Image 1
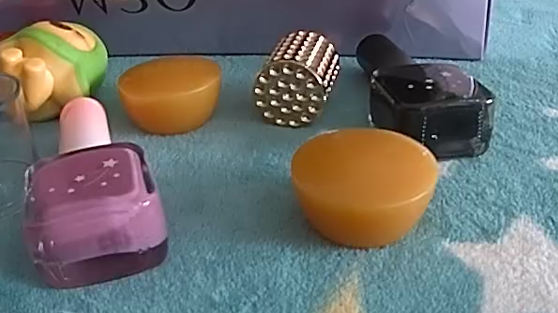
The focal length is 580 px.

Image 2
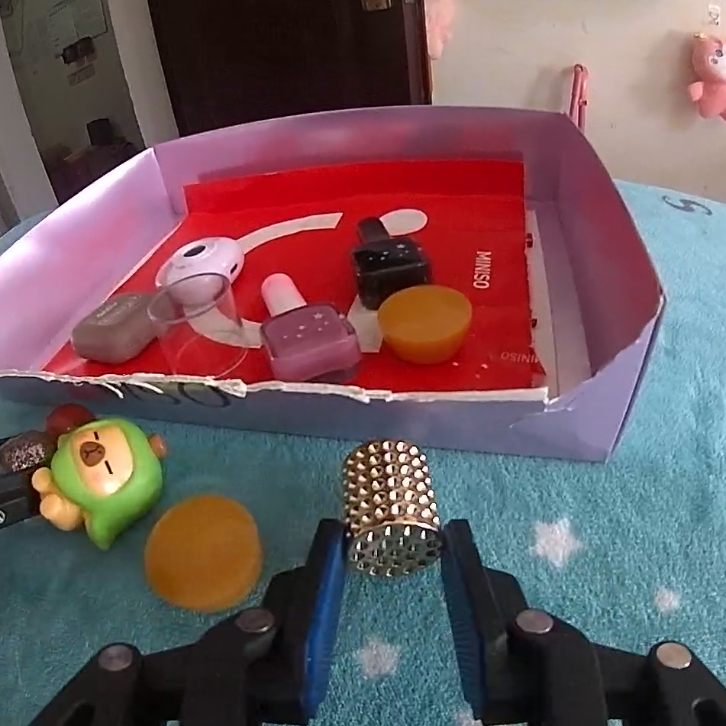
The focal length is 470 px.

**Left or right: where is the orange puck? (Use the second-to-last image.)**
right

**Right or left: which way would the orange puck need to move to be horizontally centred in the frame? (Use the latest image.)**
right

